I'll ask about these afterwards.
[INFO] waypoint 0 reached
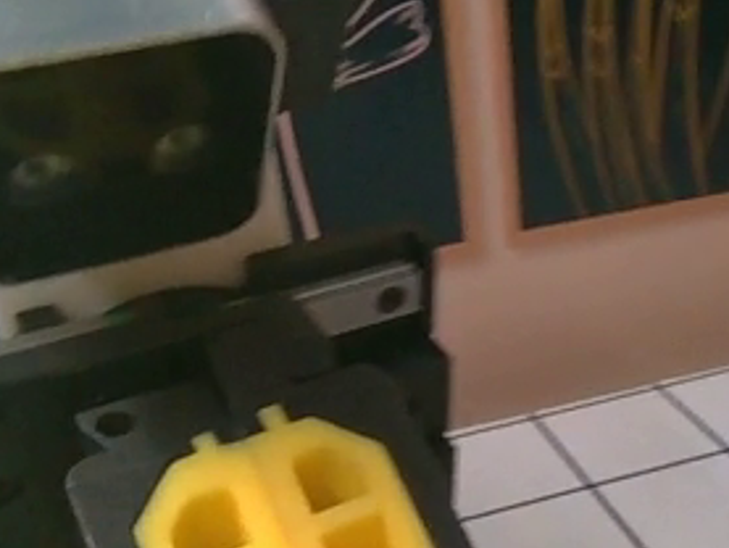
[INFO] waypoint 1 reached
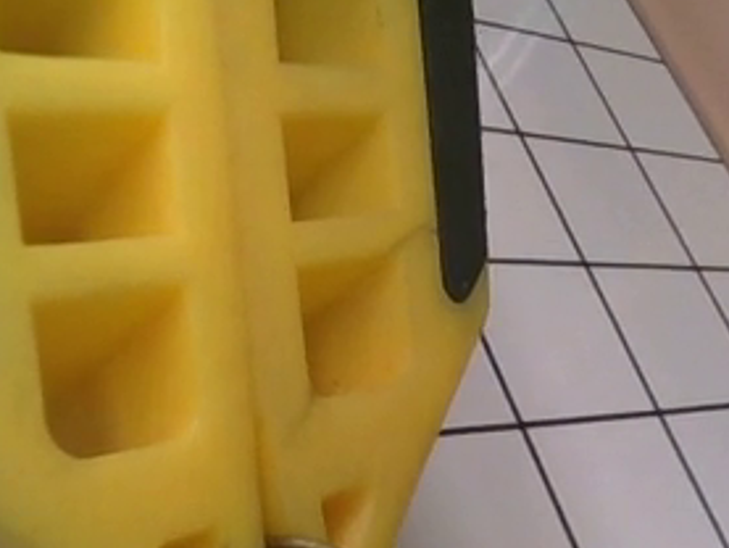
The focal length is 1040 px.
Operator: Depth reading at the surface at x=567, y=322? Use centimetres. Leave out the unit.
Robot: 55.7
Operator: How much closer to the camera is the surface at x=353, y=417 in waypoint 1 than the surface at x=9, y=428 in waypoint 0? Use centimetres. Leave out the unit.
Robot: 8.4
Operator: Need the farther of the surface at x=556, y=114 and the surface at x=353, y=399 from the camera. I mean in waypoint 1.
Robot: surface at x=556, y=114
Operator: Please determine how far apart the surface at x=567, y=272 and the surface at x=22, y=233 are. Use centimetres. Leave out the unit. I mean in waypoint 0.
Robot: 69.1
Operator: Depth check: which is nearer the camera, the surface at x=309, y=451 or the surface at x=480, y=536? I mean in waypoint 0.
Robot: surface at x=309, y=451
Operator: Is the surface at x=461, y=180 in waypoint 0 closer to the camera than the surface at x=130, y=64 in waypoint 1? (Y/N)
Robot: N.
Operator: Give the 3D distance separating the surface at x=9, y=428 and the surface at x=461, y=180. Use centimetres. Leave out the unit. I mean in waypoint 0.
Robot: 61.8
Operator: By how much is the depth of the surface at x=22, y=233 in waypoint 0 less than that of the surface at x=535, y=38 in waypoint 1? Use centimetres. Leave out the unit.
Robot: 59.7
